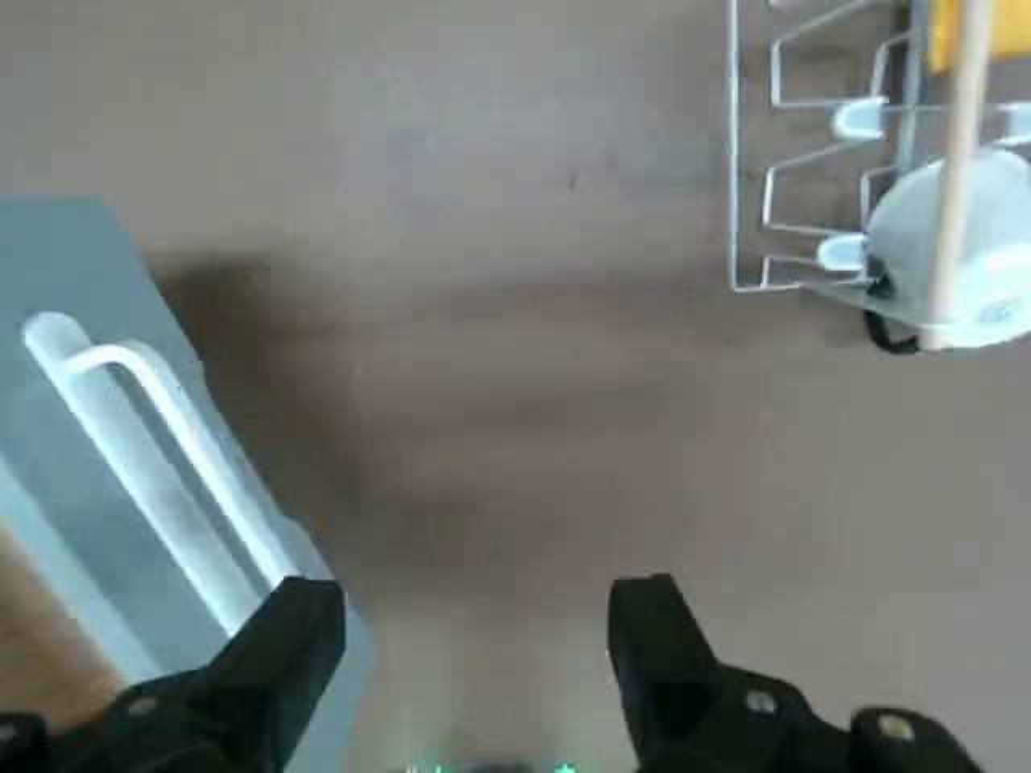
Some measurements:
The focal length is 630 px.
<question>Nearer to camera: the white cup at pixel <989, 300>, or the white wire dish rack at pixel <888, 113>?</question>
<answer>the white cup</answer>
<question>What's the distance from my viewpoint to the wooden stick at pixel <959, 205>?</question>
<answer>about 31.6 cm</answer>
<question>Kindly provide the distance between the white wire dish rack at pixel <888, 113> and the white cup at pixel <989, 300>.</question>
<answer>about 18.8 cm</answer>
